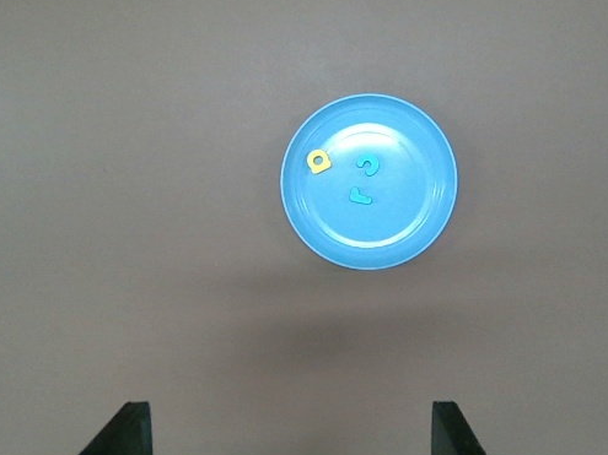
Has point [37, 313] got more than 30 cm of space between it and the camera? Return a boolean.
true
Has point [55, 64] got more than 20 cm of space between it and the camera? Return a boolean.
true
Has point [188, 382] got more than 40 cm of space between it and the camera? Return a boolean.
true
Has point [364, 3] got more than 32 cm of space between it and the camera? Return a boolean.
true
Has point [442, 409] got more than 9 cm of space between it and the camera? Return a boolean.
true
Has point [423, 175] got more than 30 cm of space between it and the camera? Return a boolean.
true
